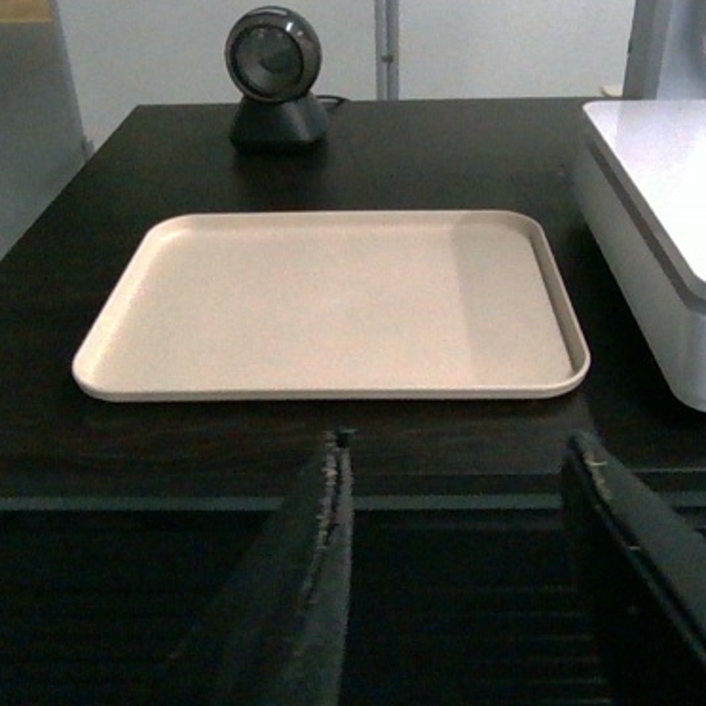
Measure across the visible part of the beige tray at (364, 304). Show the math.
Actual size ~ 30.3 cm
Opposite edges: (104, 307), (569, 303)
Apparent size = sqrt((569 - 104)**2 + (307 - 303)**2) = 465 px
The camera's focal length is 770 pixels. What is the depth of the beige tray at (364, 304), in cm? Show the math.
Distance from the camera = focal length * actual size / apparent size = 770 * 30.3 / 465 = 50.2 cm
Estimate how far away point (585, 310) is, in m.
0.499
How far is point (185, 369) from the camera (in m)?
0.456
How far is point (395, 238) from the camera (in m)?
0.588
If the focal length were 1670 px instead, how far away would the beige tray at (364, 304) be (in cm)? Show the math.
Distance from the camera = focal length * actual size / apparent size = 1670 * 30.3 / 465 = 108.8 cm
